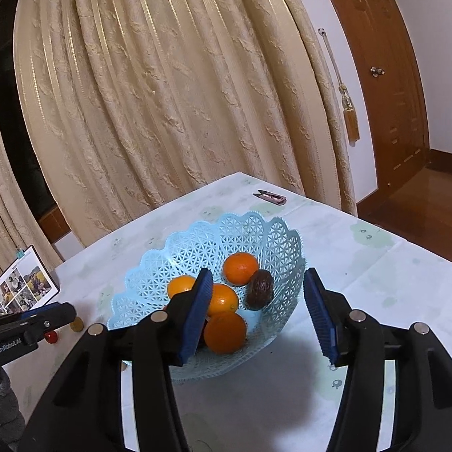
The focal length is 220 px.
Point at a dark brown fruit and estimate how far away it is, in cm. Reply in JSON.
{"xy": [259, 291], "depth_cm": 20.2}
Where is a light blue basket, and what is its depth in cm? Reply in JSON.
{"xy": [204, 246], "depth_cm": 29.7}
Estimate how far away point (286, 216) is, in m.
0.36
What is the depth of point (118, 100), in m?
0.55
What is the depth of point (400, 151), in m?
1.51
